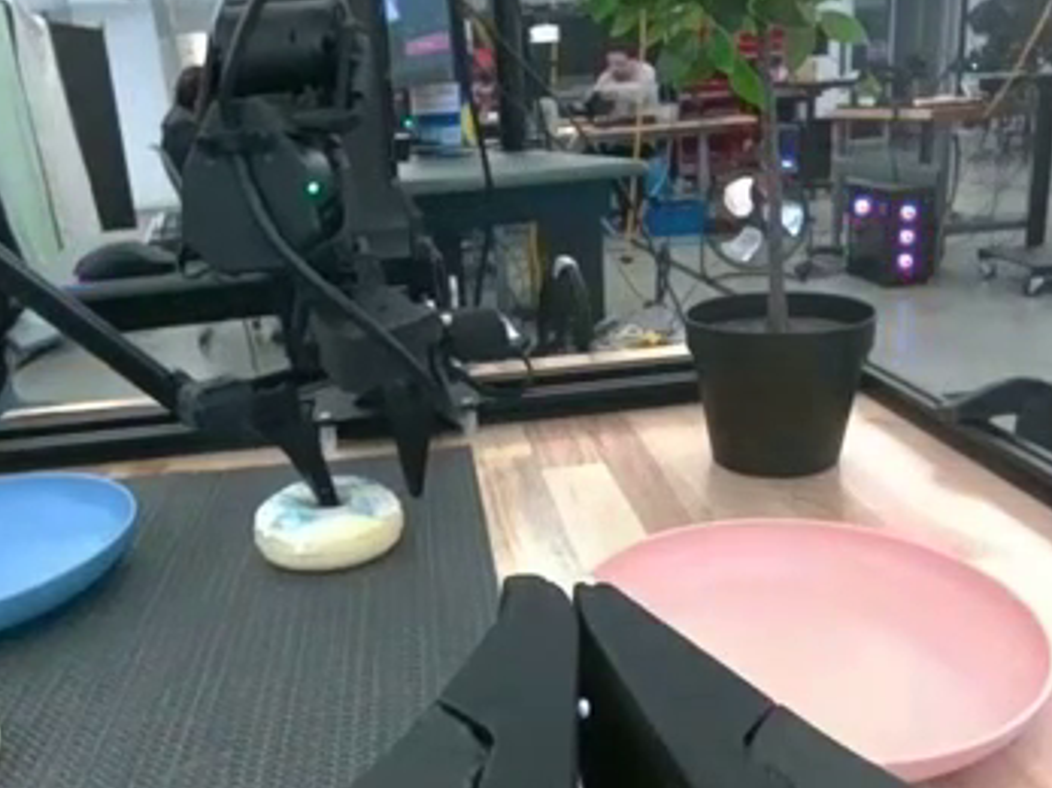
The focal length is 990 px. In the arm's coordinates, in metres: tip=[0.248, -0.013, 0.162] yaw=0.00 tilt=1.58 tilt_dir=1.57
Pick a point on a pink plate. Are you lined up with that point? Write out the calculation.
Pink plate: at (880, 637)
Spot straight below the gripper: below the image
Error right in the image ~ 0.162 m
Error up in the image ~ 0.279 m
Image right, in the arm's axes = (cos(yaw), sin(yaw)) = (cos(0.00), sin(0.00)) = (1.000, 0.000)
Image up, in the arm's axes = (-sin(yaw), cos(yaw)) = (0.000, 1.000)
Move = error right * image right + error up * image up = 0.162 * (1.000, 0.000) + 0.279 * (0.000, 1.000) = (0.162, 0.279) m
New position = tip + move = (0.248, -0.013) + (0.162, 0.279) = (0.410, 0.266) m
Distance to move = sqrt(0.162**2 + 0.279**2) = 0.323 m
Lined up (within 0.02 m)? 0.323 >= 0.02, so no
